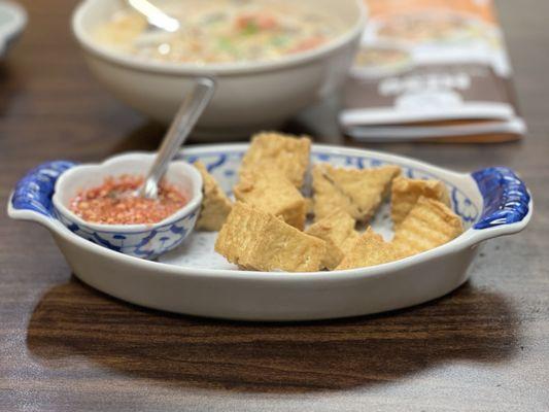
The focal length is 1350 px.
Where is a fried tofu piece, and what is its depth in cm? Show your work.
Pixel: (267, 242)
Opposite edges: (220, 230), (322, 258)
Size in the image = √((322 - 220)² + (258 - 230)²) = 106 px
True size ≈ 5.4 cm
Depth = focal length · true size / size in the image = 1350 · 5.4 / 106 = 68.8 cm
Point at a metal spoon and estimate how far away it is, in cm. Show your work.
Pixel: (177, 134)
Opposite edges: (142, 197), (208, 77)
Size in the image = √((208 - 142)² + (197 - 77)²) = 137 px
True size ≈ 8.0 cm
Depth = focal length · true size / size in the image = 1350 · 8.0 / 137 = 78.8 cm
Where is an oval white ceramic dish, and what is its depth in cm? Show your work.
Pixel: (293, 293)
Opposite edges: (12, 214), (523, 227)
Size in the image = √((523 - 12)² + (227 - 214)²) = 511 px
True size ≈ 25.9 cm
Depth = focal length · true size / size in the image = 1350 · 25.9 / 511 = 68.4 cm
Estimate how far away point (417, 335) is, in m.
0.682
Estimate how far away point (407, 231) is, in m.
0.718
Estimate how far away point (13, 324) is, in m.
0.705
